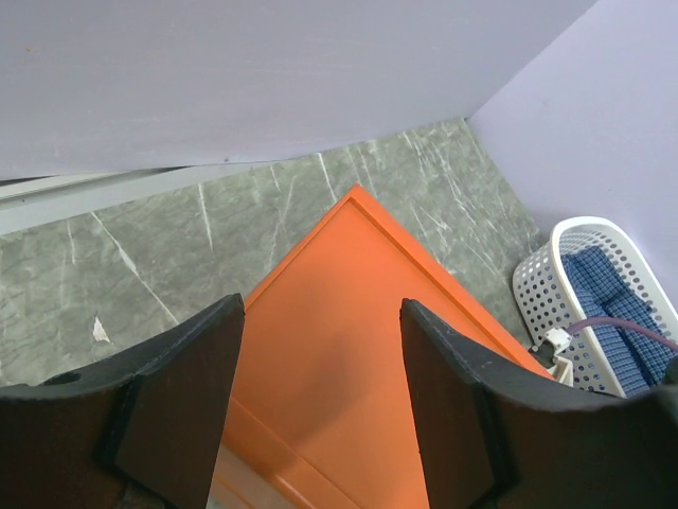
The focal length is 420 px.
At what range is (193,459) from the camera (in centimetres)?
10.1

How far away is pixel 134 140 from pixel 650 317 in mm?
670

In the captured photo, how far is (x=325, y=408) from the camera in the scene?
0.189m

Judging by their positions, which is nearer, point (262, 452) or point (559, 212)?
point (262, 452)

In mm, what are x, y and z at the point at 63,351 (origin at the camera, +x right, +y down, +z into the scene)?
(-181, 62, 270)

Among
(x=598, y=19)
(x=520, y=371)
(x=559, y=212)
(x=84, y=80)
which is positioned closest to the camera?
(x=520, y=371)

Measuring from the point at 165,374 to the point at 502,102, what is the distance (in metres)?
0.701

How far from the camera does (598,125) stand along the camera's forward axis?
1.897 ft

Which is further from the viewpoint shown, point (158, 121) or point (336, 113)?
point (336, 113)

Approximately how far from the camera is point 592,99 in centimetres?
57.2

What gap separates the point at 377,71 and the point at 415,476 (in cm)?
35.9

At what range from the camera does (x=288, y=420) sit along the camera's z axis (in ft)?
0.584

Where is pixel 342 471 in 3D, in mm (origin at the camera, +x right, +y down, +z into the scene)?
(2, 94, 180)

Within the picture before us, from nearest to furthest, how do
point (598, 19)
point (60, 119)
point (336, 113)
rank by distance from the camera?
point (60, 119)
point (336, 113)
point (598, 19)

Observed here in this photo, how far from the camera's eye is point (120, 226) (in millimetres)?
323

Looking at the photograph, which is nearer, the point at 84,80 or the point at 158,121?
the point at 84,80

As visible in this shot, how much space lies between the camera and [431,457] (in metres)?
0.101

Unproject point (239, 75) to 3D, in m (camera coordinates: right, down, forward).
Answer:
(-0.074, -0.138, 0.314)

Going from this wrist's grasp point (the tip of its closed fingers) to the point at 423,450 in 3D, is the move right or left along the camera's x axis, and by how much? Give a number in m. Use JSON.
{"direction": "right", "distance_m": 0.029}

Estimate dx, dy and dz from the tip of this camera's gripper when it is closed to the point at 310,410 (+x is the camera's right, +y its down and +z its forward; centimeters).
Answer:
(-0.6, 5.1, 3.6)

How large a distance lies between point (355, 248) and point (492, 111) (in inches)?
21.68

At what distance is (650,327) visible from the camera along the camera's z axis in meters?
0.557

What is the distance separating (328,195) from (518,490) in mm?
404

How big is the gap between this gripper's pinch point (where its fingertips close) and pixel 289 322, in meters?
0.054

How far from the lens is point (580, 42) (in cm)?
56.0

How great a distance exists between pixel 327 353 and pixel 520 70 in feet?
1.972

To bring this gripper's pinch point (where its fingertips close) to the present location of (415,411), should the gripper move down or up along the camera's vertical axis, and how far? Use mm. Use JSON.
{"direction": "down", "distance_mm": 28}
